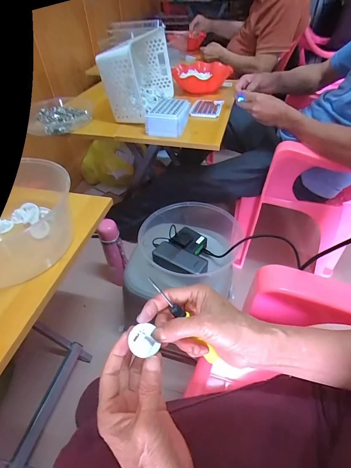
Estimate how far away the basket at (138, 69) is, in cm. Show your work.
Opposite edges: (117, 45), (144, 123)
True size ~ 25.2 cm
Size in the image = sqrt((144 - 117)**2 + (123 - 45)**2) = 83 px
Focal length ~ 260 px
Depth = focal length * true size / size in the image = 260 * 25.2 / 83 = 78.9 cm
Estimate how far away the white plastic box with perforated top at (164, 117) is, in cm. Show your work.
Opposite edges: (145, 117), (188, 117)
True size ~ 12.1 cm
Size in the image = 188 - 145 = 43 px
Depth = focal length * true size / size in the image = 260 * 12.1 / 43 = 73.2 cm
